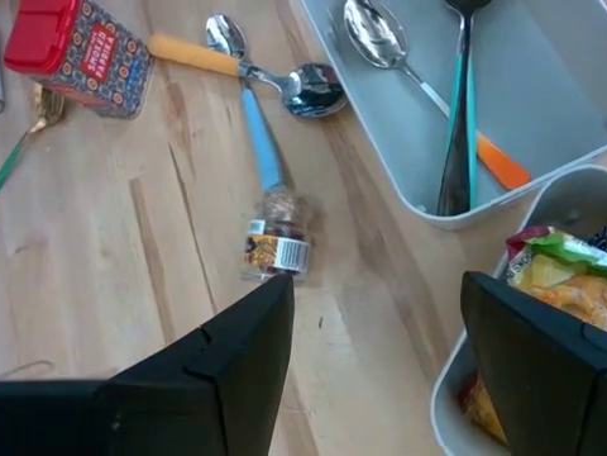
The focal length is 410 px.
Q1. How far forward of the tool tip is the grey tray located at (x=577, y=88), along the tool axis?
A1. About 17.1 centimetres.

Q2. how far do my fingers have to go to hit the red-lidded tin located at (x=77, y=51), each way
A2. Left by 19.7 centimetres, up by 6.9 centimetres, forward by 20.9 centimetres.

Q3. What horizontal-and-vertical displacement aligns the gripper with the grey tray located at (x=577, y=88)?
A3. Right by 13.1 centimetres, up by 4.6 centimetres.

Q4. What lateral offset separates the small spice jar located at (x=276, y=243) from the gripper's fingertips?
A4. Left by 5.3 centimetres.

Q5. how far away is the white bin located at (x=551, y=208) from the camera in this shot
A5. About 18.6 centimetres.

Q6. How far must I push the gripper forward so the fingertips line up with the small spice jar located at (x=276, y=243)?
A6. About 13.0 centimetres.

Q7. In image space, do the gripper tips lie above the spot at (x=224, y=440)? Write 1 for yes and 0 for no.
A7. 1.

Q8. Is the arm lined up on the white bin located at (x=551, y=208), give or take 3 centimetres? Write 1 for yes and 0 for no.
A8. 0

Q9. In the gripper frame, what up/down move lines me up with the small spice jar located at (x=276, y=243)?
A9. Down by 4.1 centimetres.

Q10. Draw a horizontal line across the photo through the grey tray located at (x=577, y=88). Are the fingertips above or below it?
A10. Below.

